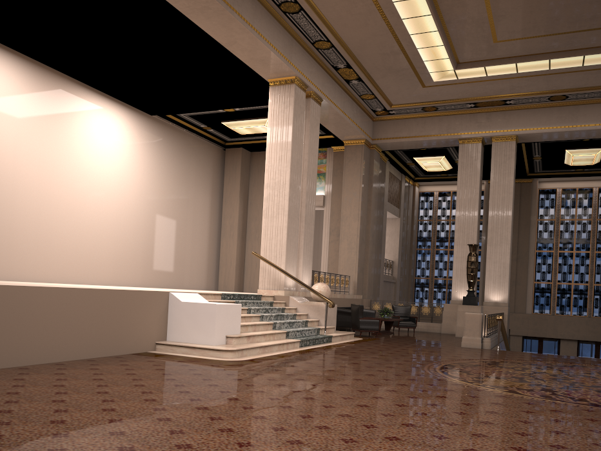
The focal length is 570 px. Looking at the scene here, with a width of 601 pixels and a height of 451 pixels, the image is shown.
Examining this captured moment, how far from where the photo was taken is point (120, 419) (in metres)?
4.25

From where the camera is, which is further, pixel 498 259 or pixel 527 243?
pixel 527 243

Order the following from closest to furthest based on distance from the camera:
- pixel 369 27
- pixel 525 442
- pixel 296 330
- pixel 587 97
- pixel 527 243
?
pixel 525 442 → pixel 296 330 → pixel 369 27 → pixel 587 97 → pixel 527 243

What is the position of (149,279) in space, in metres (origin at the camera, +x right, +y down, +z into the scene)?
(-4.80, 1.71, 17.87)

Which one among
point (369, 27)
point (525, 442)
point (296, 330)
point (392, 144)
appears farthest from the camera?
point (392, 144)

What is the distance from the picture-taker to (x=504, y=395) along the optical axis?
642 centimetres

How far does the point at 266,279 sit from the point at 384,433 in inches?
389

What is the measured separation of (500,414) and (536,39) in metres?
11.6

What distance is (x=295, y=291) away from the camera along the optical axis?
14.4 metres

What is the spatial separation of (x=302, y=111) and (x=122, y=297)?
808 cm

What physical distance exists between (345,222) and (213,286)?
567 centimetres

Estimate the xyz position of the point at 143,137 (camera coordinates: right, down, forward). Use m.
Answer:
(-4.84, -2.68, 17.79)

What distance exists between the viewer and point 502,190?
60.1 feet

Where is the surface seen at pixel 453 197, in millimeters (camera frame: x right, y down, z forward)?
(6943, -1230, 26209)

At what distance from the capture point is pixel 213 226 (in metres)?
21.4

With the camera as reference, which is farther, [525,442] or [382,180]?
[382,180]

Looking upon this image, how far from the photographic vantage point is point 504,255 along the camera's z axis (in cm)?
1802

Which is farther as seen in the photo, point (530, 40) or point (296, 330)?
point (530, 40)

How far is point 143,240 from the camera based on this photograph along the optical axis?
695 inches

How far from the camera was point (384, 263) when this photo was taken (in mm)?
22152

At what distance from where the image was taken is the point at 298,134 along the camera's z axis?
14614 millimetres

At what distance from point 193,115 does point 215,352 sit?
11543 mm

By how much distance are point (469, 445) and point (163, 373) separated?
154 inches
